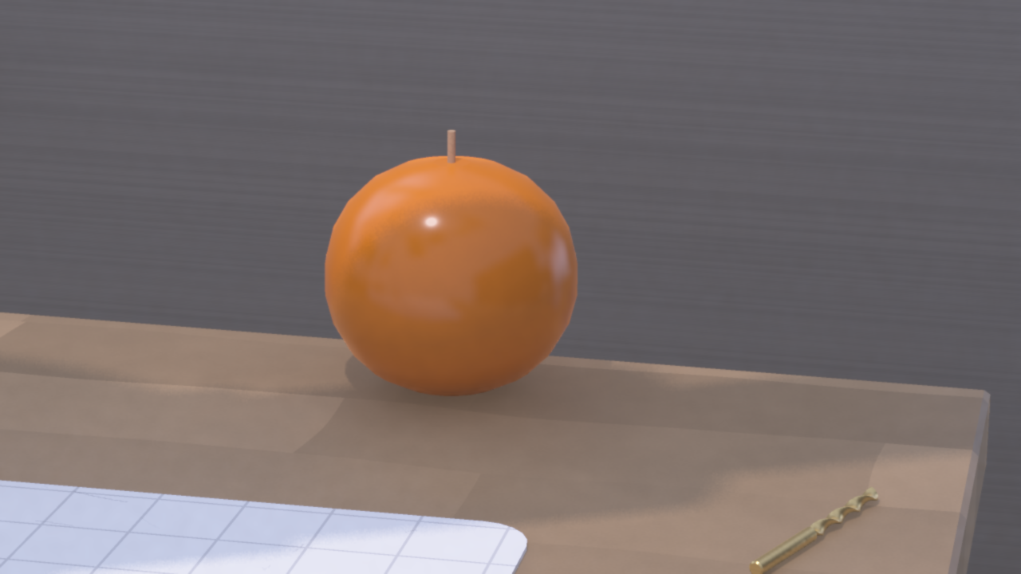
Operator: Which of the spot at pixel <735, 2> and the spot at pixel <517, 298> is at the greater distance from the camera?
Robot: The spot at pixel <735, 2>
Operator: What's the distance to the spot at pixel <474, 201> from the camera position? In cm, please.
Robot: 85.8 cm
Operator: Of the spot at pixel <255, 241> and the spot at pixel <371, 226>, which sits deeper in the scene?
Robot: The spot at pixel <255, 241>
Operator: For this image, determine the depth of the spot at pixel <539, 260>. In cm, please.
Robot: 86.1 cm
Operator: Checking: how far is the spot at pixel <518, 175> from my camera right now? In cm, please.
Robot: 88.2 cm
